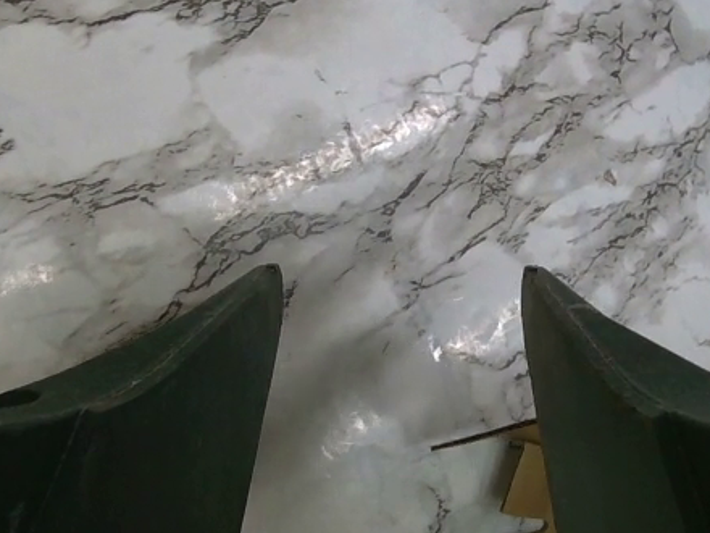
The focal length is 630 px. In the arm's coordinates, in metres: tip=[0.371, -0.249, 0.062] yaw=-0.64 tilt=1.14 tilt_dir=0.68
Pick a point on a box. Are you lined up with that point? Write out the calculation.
Box: pixel (531, 485)
Going straight down, the gripper lands at: (334, 291)
Error right in the image ≈ 0.068 m
Error up in the image ≈ -0.061 m
Image right, in the arm's axes = (cos(yaw), sin(yaw)) = (cos(-0.64), sin(-0.64)) = (0.802, -0.597)
Image up, in the arm's axes = (-sin(yaw), cos(yaw)) = (0.597, 0.802)
Move = error right × image right + error up × image up = 0.068 × (0.802, -0.597) + (-0.061) × (0.597, 0.802) = (0.018, -0.090) m
Goal = tip + move = (0.371, -0.249) + (0.018, -0.090) = (0.389, -0.339) m
Length of the move = √(0.018² + (-0.090)²) = 0.092 m
Lined up (within 0.02 m)? 0.092 ≥ 0.02, so no
